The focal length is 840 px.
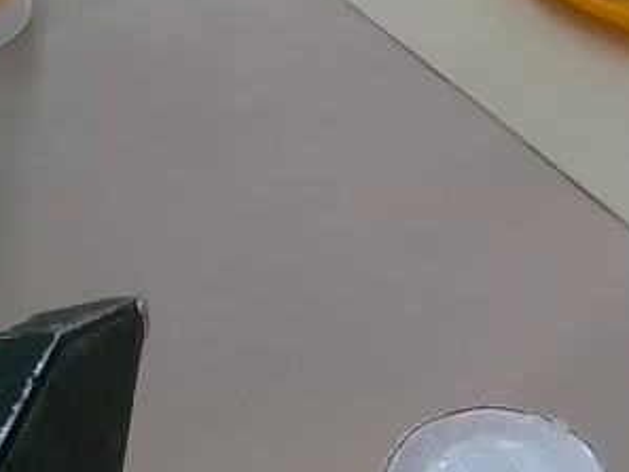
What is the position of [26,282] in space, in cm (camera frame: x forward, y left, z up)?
(31.2, 10.5, -1.7)

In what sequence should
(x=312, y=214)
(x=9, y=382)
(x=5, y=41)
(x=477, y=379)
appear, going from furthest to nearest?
(x=5, y=41) > (x=312, y=214) > (x=477, y=379) > (x=9, y=382)

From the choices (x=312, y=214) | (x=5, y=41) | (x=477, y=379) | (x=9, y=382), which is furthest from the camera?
(x=5, y=41)

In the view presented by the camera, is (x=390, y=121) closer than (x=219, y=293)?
No

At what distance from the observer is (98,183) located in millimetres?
349

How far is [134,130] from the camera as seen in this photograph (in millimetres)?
372

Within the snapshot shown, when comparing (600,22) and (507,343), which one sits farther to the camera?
(600,22)

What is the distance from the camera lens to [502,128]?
387 millimetres

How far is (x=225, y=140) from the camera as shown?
14.59 inches

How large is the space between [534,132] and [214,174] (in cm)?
14.7

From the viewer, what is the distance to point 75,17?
1.393ft

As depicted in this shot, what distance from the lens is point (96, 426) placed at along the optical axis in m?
0.082

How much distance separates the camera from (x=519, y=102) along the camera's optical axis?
400mm

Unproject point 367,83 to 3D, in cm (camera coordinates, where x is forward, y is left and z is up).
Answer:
(40.4, -2.5, 7.2)

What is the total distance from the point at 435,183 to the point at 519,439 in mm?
190

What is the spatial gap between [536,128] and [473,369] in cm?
14.0

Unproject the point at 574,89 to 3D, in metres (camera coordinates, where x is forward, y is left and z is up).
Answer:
(0.408, -0.126, 0.071)

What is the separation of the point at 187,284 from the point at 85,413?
9.40 inches

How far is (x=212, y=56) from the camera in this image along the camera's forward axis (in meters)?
0.410

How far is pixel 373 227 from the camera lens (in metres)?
0.342

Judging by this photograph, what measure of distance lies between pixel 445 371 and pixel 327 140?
126 millimetres

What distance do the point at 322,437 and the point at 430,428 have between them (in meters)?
0.098

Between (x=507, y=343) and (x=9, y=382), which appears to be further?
(x=507, y=343)
